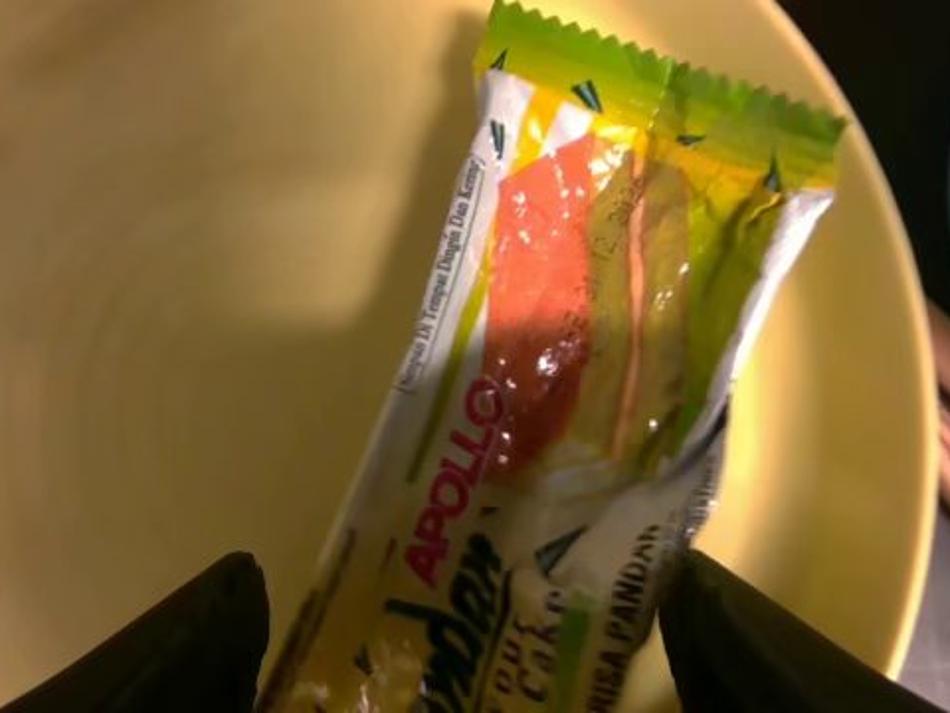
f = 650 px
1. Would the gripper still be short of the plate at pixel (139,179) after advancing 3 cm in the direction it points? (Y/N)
Y
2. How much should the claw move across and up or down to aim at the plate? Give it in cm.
5.6 cm left, 5.1 cm up
